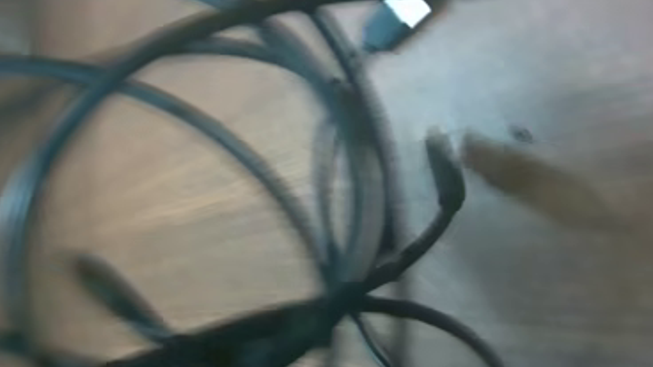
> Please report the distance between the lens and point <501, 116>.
Approx. 0.192 m.
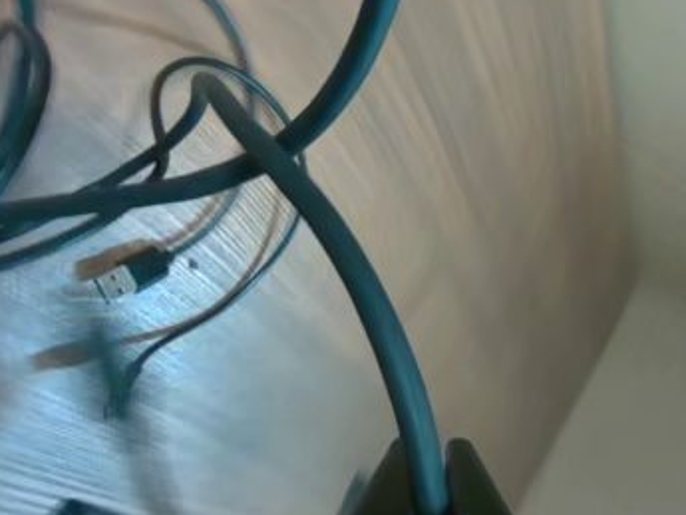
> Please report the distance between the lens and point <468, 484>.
Approx. 0.075 m.
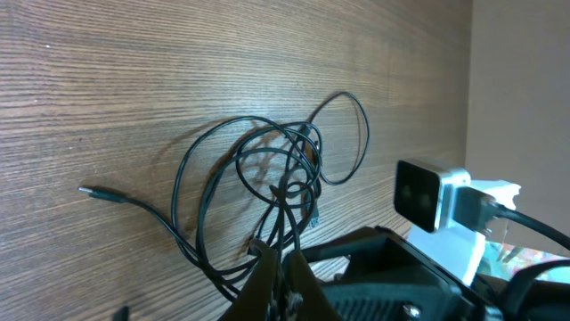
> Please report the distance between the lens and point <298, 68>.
Approx. 0.315 m.
